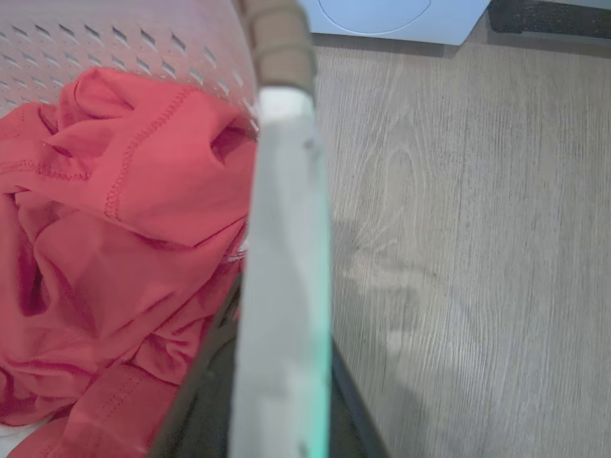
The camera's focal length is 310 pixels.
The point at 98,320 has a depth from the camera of 5.3 in.
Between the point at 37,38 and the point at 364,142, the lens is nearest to the point at 37,38.
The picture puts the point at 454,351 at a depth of 13.9 in.
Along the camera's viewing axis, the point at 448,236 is 14.7 in out.
